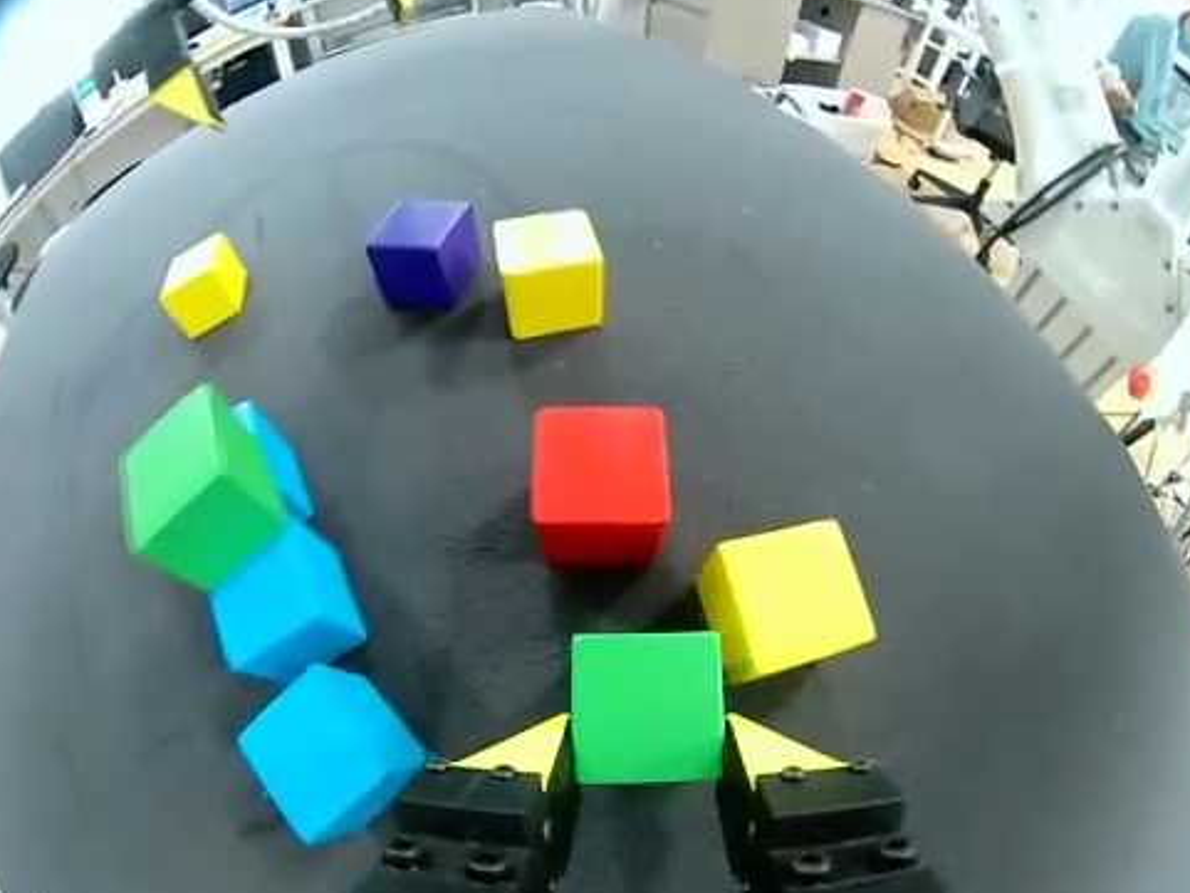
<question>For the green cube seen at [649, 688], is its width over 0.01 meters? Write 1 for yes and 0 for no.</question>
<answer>1</answer>
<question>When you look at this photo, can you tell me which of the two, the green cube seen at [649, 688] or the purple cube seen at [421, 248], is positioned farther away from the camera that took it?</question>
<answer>the purple cube</answer>
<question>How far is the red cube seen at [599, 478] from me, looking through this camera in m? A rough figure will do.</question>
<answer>about 0.12 meters</answer>
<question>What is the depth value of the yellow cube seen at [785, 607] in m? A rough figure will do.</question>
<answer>about 0.11 meters</answer>
